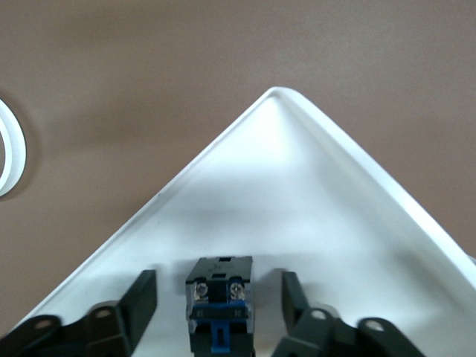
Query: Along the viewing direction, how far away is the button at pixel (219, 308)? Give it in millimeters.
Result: 127 millimetres.
